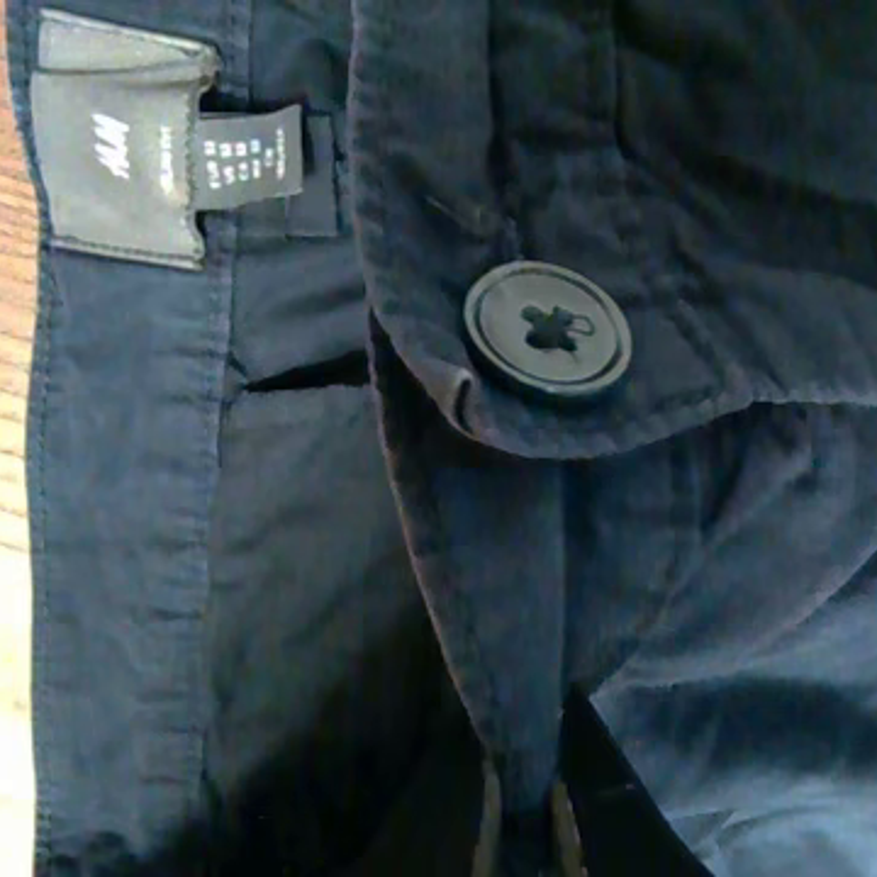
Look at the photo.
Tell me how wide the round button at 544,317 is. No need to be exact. 3 cm
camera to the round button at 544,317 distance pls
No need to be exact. 15 cm
